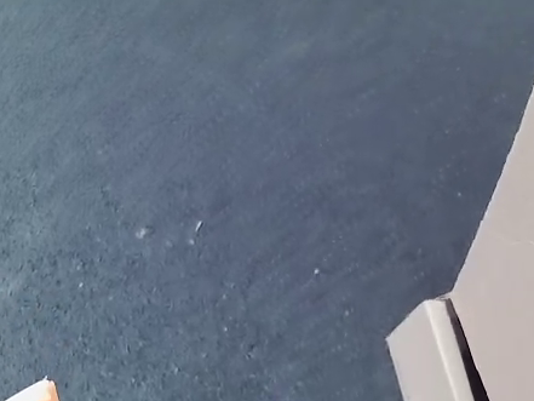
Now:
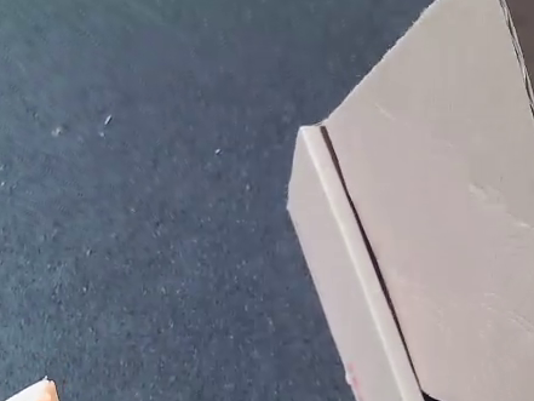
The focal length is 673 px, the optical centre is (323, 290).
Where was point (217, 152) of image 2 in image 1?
[316, 272]
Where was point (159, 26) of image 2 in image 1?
[253, 118]
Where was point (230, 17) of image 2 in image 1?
[331, 115]
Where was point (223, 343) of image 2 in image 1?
out of view
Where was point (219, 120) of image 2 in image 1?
[319, 236]
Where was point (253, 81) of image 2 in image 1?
[355, 193]
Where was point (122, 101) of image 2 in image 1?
[214, 204]
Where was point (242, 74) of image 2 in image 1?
[344, 184]
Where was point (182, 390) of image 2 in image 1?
out of view
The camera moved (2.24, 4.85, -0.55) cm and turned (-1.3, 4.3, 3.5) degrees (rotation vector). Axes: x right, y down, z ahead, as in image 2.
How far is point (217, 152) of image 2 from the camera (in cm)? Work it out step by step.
Same point in image 1: (316, 272)
Lens distortion: small
With the camera's turn undone = (316, 272) rotated by (1.3, -4.3, -3.5) degrees = (264, 259)
Disparity in y = 259 - 152 = 107 px
Pixels from centre = 259 - 290 = -31 px
Depth = (focal length * move down - pixels from centre * move ahead) / disparity = (673 * 4.85 - (-31) * (-0.55)) / 107 = (3264.05 - 17.05) / 107 = 3247 / 107 = 30.3 cm
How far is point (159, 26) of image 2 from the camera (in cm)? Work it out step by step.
Same point in image 1: (253, 118)
Lens distortion: too large to triangulate
Depth ~ 30.4 cm
